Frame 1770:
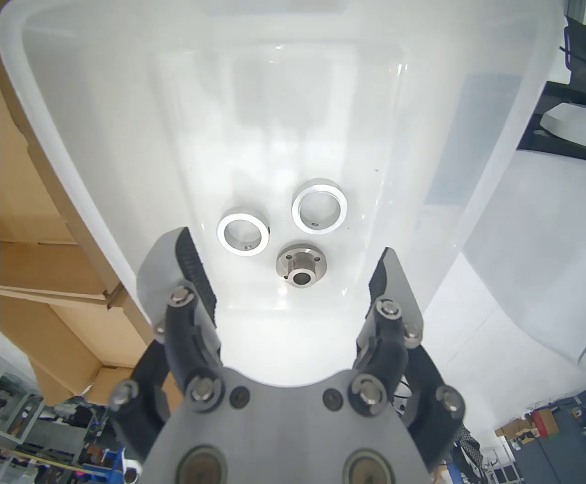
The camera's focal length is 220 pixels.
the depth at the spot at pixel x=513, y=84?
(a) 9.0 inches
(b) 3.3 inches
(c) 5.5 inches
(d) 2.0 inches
(c)

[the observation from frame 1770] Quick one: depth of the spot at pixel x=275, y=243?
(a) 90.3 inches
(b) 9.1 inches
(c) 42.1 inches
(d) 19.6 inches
(b)

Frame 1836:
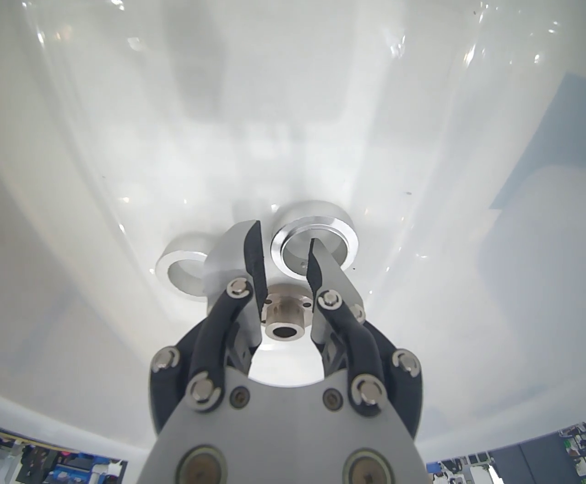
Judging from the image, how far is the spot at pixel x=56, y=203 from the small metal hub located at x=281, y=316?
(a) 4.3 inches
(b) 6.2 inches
(b)

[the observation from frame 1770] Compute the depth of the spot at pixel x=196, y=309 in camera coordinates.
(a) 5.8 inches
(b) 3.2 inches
(b)

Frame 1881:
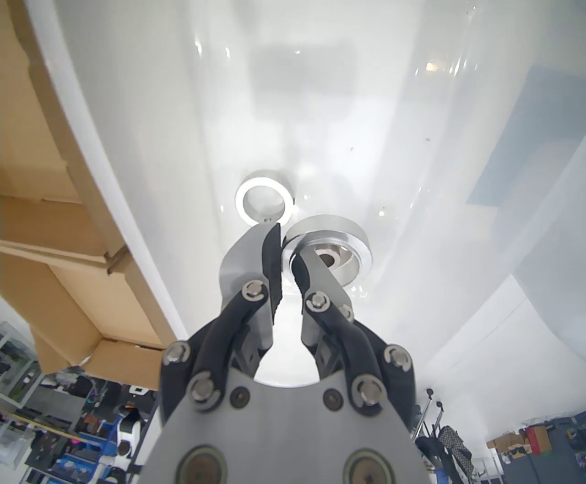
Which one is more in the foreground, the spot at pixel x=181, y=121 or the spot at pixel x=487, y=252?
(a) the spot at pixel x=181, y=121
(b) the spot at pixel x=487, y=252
(a)

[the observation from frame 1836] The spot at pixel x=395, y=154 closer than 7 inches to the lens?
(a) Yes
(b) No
(a)

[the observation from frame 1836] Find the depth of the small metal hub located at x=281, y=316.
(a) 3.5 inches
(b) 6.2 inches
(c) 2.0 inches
(b)

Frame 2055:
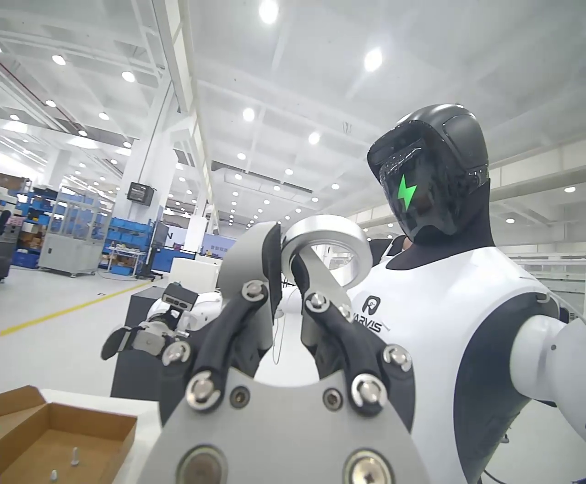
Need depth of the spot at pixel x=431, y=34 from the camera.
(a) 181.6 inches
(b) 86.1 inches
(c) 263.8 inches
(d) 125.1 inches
(d)

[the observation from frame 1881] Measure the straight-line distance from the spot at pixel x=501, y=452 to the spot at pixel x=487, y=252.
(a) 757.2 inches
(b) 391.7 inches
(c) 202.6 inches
(c)

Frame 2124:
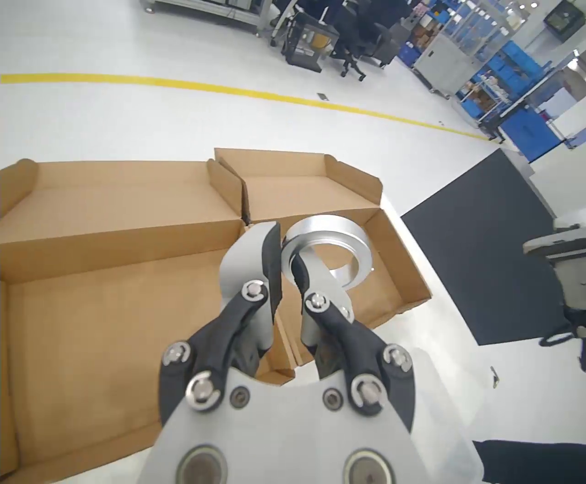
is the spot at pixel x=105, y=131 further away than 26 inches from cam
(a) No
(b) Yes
(b)

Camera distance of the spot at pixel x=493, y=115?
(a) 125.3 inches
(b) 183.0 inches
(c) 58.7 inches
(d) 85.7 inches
(b)

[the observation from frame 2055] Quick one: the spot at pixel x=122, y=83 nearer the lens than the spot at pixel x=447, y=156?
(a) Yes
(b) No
(b)

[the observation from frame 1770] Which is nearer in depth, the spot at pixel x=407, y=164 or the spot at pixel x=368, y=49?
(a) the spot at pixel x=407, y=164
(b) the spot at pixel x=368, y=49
(b)

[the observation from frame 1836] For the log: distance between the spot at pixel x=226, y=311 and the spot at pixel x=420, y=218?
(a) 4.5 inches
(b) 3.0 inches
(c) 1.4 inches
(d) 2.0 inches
(a)

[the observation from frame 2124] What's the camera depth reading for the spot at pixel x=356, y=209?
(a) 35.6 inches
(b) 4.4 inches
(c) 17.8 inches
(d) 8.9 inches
(c)

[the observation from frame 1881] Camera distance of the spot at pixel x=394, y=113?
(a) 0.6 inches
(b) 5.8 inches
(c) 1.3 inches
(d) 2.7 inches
(b)

